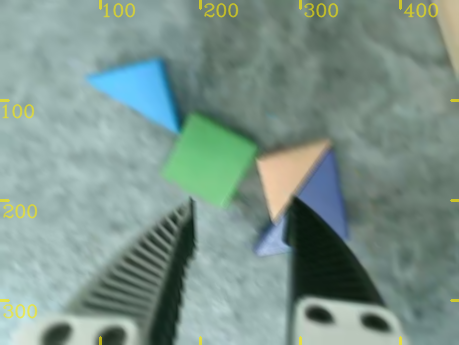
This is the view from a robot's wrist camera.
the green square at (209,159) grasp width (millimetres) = 33
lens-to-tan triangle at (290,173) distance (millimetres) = 146
